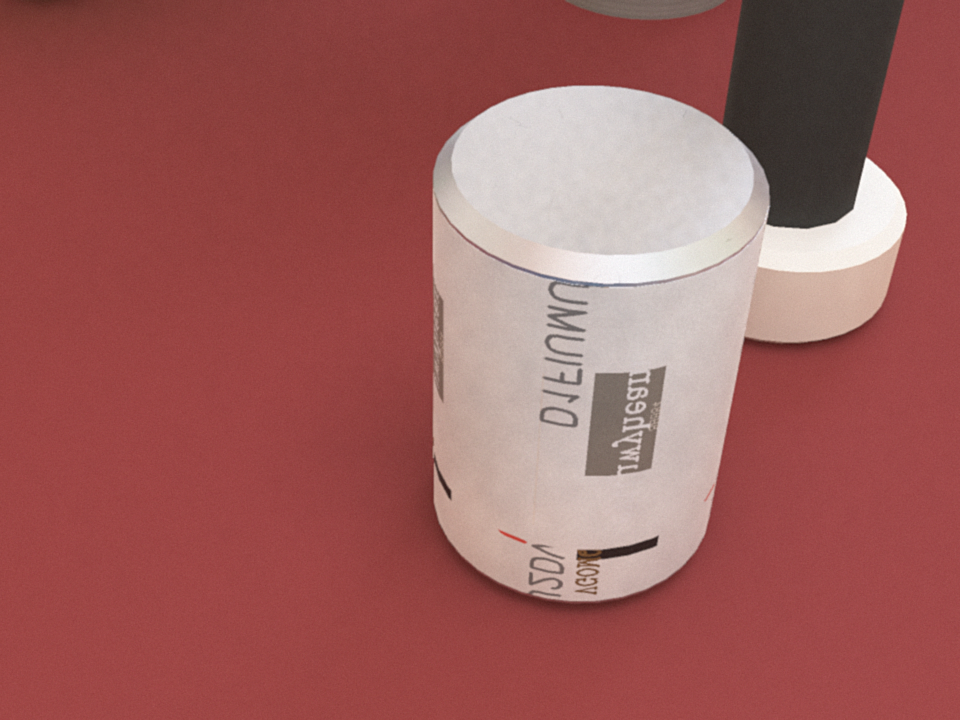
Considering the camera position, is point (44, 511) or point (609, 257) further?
point (44, 511)

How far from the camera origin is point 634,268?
0.28m

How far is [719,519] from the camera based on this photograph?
1.226 feet

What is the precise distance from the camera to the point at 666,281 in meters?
0.28

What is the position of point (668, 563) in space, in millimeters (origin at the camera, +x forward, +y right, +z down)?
(348, 47, 51)

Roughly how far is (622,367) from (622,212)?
0.03 m

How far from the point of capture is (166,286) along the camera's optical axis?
1.455ft

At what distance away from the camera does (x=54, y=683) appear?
330 millimetres

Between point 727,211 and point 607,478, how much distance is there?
0.221 feet

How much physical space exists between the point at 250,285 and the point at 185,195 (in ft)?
0.19

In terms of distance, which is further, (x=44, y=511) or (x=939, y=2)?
(x=939, y=2)

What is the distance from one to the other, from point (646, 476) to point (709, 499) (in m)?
0.04

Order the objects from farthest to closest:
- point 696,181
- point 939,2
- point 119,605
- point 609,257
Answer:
point 939,2 → point 119,605 → point 696,181 → point 609,257

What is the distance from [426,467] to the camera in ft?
1.27

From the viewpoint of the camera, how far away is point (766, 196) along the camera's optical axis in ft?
0.99

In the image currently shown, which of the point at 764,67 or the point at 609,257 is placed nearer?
the point at 609,257

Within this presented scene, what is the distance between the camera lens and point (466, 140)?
0.31 metres

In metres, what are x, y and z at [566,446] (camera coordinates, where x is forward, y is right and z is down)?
(0.310, 0.019, 0.019)

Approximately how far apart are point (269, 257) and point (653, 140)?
0.18 metres

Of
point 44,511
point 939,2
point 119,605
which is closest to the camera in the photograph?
point 119,605

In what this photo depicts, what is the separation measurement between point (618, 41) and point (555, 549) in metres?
0.30

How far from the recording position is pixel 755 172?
303mm

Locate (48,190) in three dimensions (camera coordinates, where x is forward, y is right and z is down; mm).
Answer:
(482, -150, -59)
